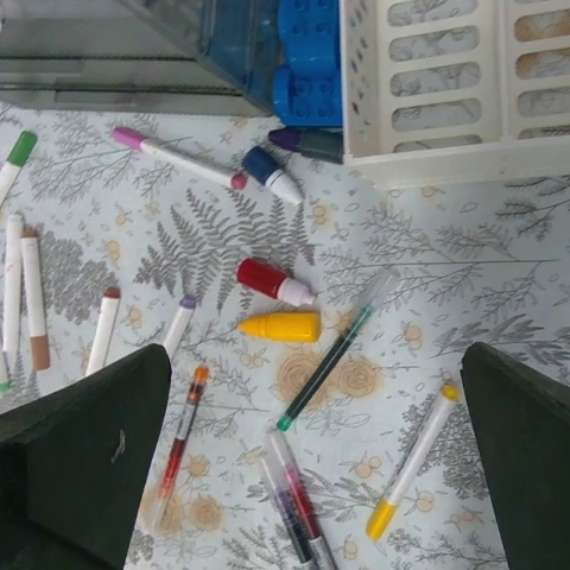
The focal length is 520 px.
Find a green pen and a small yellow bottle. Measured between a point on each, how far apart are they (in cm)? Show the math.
Green pen: at (381, 285), depth ≈ 36.0 cm
Small yellow bottle: at (286, 327), depth ≈ 36.5 cm
Difference across the image ≈ 7.3 cm
Depth difference = 36.5 - 36.0 = 0.5 cm
Distance = sqrt(difference across the image^2 + depth difference^2) = sqrt(7.3^2 + 0.5^2) = 7.3 cm
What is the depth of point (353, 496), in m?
0.374
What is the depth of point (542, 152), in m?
0.264
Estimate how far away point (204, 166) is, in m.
0.389
